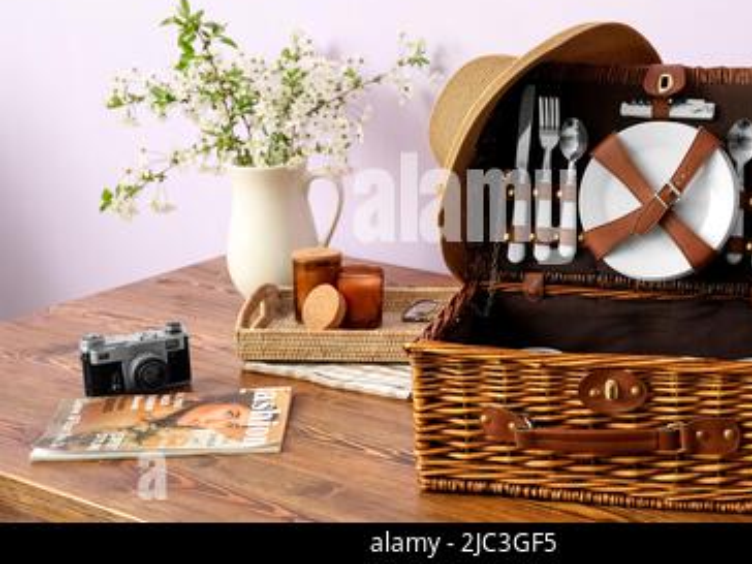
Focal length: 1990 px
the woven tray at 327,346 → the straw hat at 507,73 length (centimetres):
42
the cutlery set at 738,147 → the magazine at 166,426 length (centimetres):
70
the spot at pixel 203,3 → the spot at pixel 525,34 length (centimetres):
55
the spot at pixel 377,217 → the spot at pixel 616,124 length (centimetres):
63
